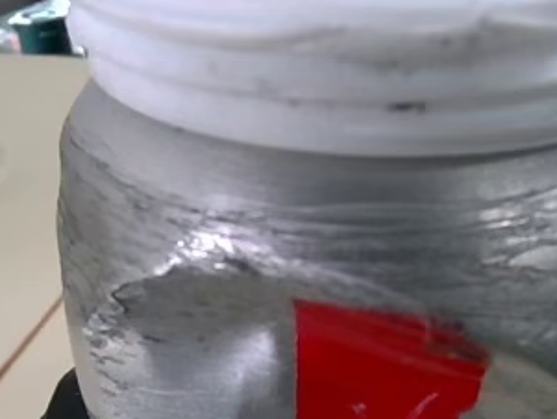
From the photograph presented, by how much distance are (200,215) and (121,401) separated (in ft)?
0.06

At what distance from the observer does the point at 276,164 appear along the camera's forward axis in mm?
53

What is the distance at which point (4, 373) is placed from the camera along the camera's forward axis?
298 mm

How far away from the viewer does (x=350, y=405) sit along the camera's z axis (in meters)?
0.05

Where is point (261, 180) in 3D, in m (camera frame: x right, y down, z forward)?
(-0.001, -0.002, 0.054)

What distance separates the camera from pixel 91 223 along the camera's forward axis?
58mm

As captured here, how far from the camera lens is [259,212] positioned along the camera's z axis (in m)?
0.05

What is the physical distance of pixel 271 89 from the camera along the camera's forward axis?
52mm

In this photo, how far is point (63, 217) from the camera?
0.06 meters

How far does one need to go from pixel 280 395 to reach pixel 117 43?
28 millimetres

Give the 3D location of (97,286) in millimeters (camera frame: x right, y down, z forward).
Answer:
(-14, 6, 57)

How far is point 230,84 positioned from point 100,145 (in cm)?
1.3

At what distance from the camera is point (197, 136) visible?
5.5 centimetres

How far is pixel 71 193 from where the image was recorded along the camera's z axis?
61 mm

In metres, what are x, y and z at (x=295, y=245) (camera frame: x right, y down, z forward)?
(0.001, 0.003, 0.053)
